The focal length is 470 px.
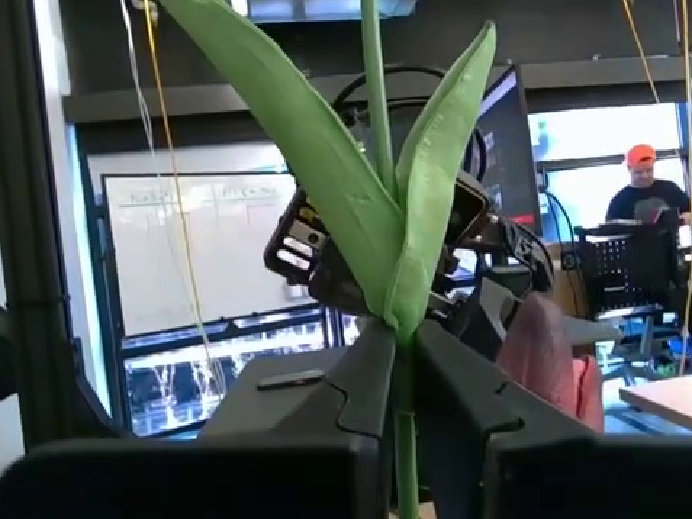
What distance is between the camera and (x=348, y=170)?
0.343ft

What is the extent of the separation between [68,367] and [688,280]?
7.943 feet

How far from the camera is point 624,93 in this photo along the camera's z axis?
11.574 ft

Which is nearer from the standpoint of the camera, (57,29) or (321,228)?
(321,228)

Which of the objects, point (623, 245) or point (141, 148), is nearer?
point (623, 245)

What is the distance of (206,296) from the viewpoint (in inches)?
106.38

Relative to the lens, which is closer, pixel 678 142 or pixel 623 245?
pixel 623 245

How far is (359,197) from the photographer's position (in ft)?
0.343

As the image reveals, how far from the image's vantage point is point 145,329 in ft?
8.502

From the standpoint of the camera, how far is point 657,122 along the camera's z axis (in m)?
3.566

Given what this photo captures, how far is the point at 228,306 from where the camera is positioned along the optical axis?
2745mm

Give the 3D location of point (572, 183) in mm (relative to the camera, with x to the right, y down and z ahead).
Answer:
(1715, -578, 3491)

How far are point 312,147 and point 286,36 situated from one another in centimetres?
339.1

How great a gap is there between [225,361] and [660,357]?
2703 millimetres

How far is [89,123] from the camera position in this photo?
9.809 feet

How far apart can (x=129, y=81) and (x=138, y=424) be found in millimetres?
2101

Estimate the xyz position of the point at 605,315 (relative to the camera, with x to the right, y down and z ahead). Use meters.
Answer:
(1.151, 0.247, 2.035)

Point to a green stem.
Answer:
(401, 448)
